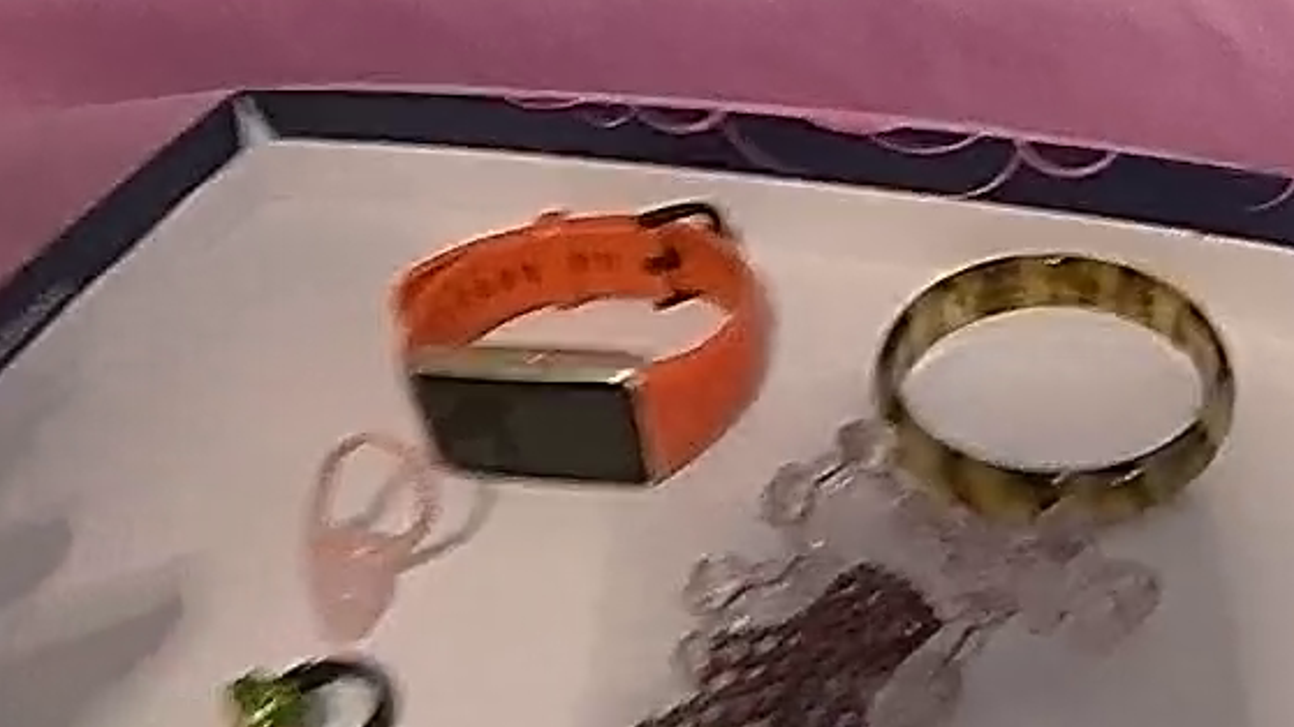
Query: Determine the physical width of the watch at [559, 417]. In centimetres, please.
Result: To grasp the watch at [559, 417], the gripper must open about 6.1 centimetres.
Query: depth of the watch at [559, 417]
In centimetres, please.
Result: The range from the camera to the watch at [559, 417] is 23.1 centimetres.
